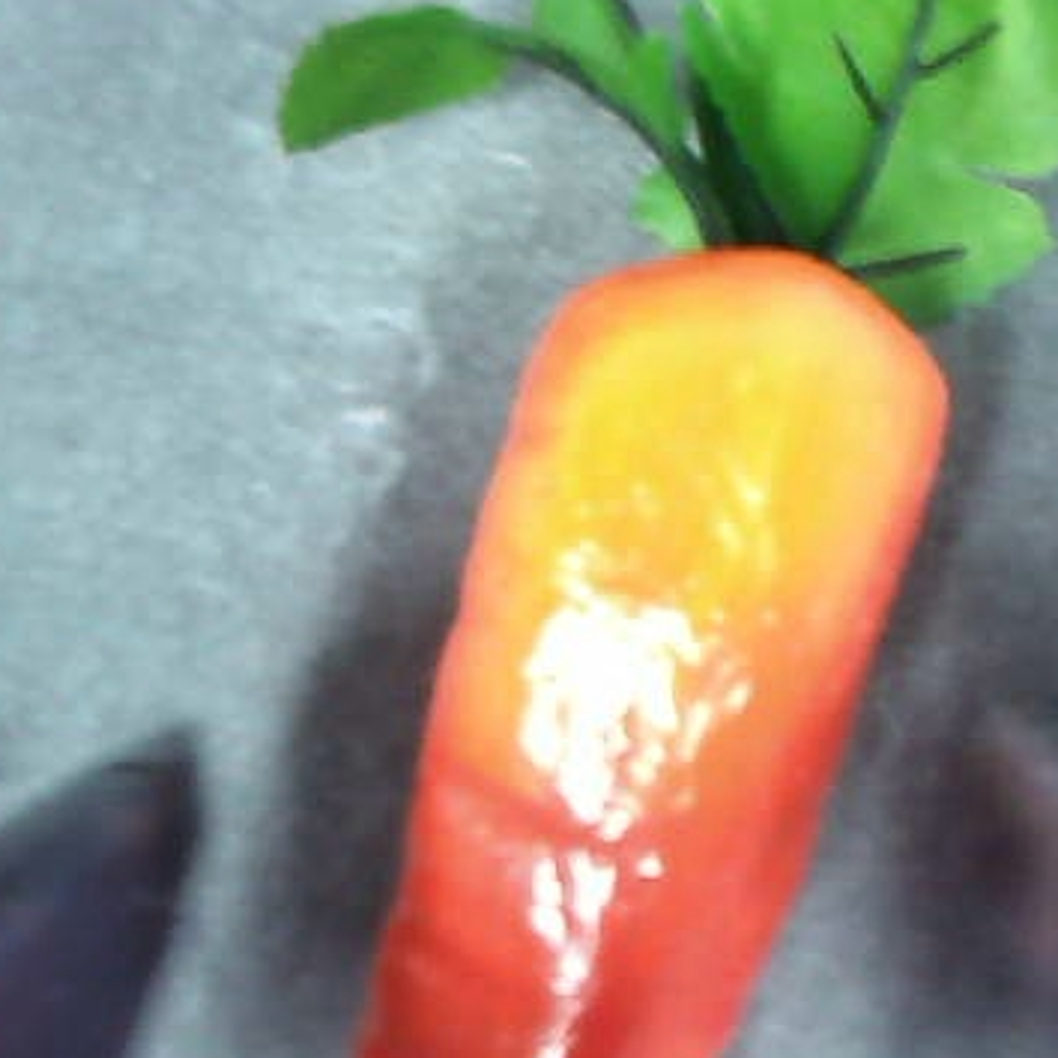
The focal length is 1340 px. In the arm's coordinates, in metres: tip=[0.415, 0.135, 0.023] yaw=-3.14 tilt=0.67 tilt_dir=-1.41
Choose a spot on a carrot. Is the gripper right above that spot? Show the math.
Carrot: pixel (715, 467)
Spot straight below the gripper: (602, 755)
Offset right in the image ≈ 0.013 m
Offset up in the image ≈ 0.020 m
Image right, in the arm's axes = (cos(yaw), sin(yaw)) = (cos(-3.14), sin(-3.14)) = (-1.000, -0.002)
Image up, in the arm's axes = (-sin(yaw), cos(yaw)) = (0.002, -1.000)
Move = offset right × image right + offset up × image up = 0.013 × (-1.000, -0.002) + 0.020 × (0.002, -1.000) = (-0.013, -0.020) m
New position = tip + move = (0.415, 0.135) + (-0.013, -0.020) = (0.402, 0.115) m
Length of the move = √((-0.013)² + (-0.020)²) = 0.024 m
Lined up (within 0.02 m)? 0.024 ≥ 0.02, so no
